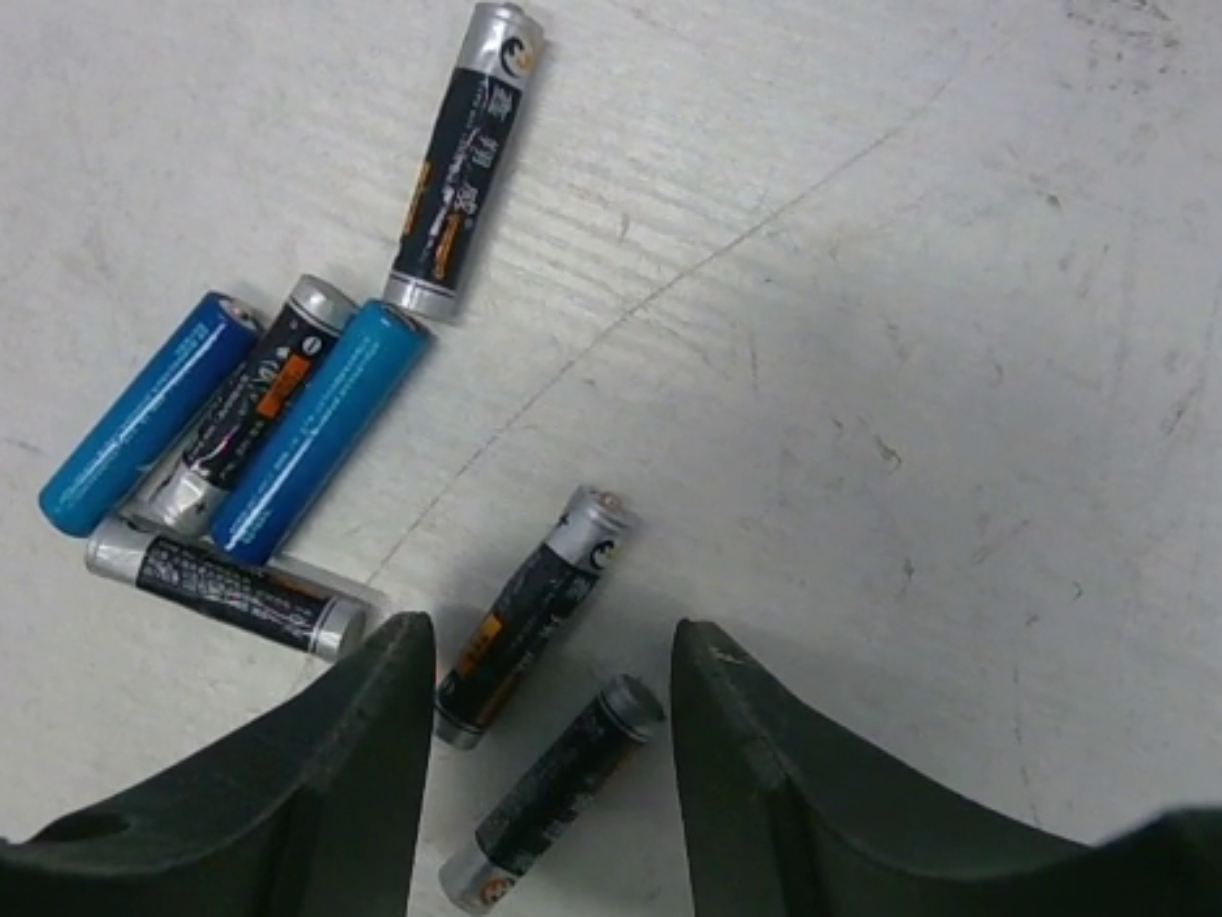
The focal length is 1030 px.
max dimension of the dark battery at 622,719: 4.5 cm
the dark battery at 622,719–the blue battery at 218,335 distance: 8.0 cm
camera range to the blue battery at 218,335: 14.5 cm
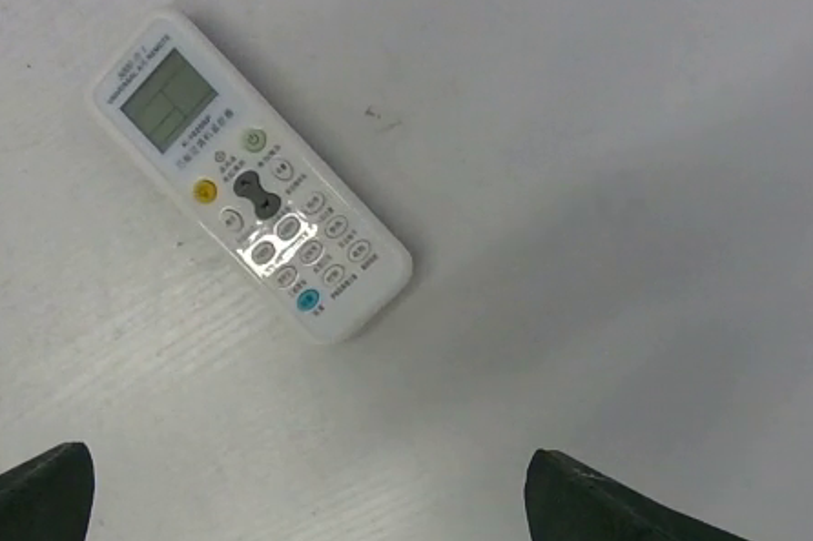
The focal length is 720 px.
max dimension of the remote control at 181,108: 12.9 cm
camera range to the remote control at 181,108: 25.4 cm
